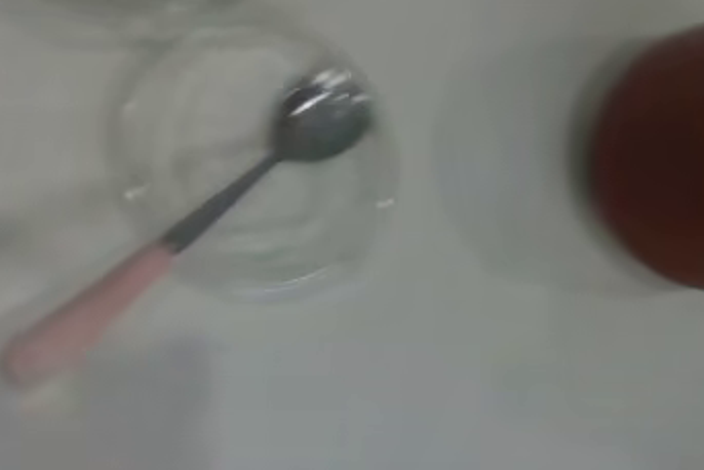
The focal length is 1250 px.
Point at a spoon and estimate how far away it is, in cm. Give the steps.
Location: (323, 113)
Opposite edges: (0, 369), (362, 86)
Apparent size = sqrt((362 - 0)^2 + (369 - 86)^2) = 459 px
Real size: about 14.4 cm
Depth = focal length * real size / apparent size = 1250 * 14.4 / 459 = 39.2 cm
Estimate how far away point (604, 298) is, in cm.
46.0
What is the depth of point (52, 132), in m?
0.378
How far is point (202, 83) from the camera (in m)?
0.396
